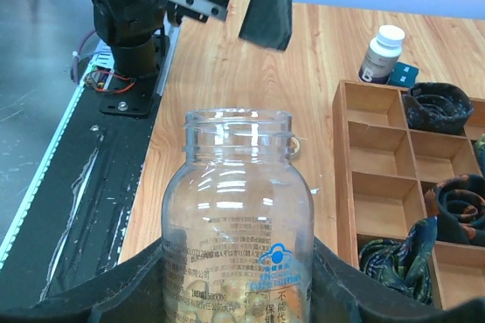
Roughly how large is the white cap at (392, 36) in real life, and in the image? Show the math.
Physical span ≈ 3.8 cm
Edge pixels: (378, 31), (402, 40)
Span in the image = √((402 − 378)² + (40 − 31)²) = 26 px
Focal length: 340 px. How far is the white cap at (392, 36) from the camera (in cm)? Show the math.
Depth = focal length × physical span ÷ span in the image = 340 × 3.8 ÷ 26 = 49.7 cm
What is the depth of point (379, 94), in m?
0.51
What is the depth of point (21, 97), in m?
0.49
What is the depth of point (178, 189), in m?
0.10
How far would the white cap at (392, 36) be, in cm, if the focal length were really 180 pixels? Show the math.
Depth = focal length × physical span ÷ span in the image = 180 × 3.8 ÷ 26 = 26.3 cm
